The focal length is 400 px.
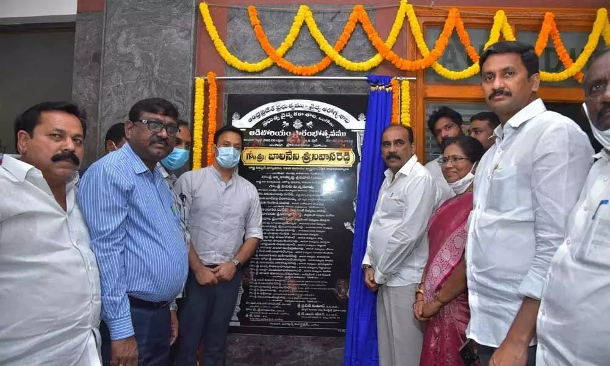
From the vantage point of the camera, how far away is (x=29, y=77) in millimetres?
4562

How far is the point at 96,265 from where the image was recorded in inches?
65.4

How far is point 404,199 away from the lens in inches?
103

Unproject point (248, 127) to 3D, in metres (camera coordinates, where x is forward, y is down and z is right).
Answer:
(3.56, -0.49, -0.50)

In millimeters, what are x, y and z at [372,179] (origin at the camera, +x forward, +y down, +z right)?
(3326, -28, 554)

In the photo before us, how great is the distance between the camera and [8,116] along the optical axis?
4.57m

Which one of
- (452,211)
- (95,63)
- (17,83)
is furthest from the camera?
(17,83)

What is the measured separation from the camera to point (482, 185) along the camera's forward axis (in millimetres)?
1556

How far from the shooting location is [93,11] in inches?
150

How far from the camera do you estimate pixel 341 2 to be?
3699 mm

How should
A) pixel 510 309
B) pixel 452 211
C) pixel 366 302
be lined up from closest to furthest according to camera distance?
pixel 510 309, pixel 452 211, pixel 366 302

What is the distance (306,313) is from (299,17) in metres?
2.58

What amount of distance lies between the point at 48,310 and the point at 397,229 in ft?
6.08

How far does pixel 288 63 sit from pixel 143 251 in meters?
2.30

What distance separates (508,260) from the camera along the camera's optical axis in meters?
1.41

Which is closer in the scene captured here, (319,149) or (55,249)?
(55,249)

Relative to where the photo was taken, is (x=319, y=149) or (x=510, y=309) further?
(x=319, y=149)

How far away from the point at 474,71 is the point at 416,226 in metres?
1.79

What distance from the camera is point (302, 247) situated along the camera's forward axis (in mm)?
3453

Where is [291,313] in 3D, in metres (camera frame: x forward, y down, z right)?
(3.43, 1.10, -0.11)

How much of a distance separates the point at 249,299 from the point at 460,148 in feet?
6.90

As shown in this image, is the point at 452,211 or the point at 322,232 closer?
the point at 452,211

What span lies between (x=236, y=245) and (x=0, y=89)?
366 cm
